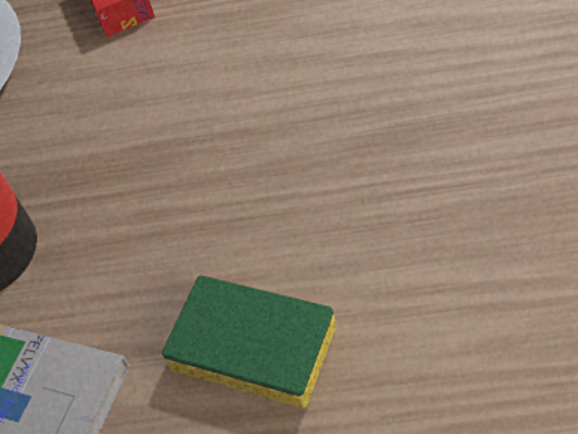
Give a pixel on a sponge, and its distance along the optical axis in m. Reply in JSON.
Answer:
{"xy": [251, 340], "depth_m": 0.574}

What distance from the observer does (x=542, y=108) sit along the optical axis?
2.242 ft

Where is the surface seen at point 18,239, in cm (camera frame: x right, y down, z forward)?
(-19.8, 1.6, 64.8)

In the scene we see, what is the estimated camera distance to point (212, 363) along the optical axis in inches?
22.37

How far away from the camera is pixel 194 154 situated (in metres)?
0.708

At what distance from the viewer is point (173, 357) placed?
1.887ft

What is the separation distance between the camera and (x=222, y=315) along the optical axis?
58.8 centimetres

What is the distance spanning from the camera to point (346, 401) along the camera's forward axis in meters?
0.566

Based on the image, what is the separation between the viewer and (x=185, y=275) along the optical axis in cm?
64.1

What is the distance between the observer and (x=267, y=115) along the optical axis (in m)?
0.721

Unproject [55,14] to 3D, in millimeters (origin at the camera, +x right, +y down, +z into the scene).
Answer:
(-219, -191, 837)
